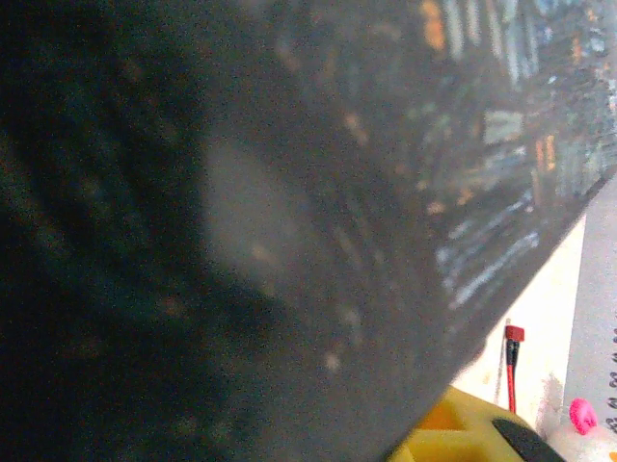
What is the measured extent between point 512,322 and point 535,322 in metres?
0.074

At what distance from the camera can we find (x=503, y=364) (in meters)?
0.298

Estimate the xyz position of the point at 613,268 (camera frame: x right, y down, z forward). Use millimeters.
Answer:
(456, 50, 549)

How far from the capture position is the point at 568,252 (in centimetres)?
45.3

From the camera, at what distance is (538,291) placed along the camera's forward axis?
36.7 cm

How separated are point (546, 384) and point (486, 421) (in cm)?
43.6

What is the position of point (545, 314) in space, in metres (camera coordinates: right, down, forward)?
(0.252, 0.083, 0.389)

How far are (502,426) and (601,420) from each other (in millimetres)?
603

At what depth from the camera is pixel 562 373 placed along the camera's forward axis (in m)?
0.458

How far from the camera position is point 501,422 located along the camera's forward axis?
62 mm

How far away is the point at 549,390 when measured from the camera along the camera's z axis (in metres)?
0.414

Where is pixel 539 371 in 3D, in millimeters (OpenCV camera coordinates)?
(242, 140, 383)

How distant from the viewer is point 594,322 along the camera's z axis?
1.762 feet

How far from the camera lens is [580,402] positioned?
385mm

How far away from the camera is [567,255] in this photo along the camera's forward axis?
45.4 centimetres
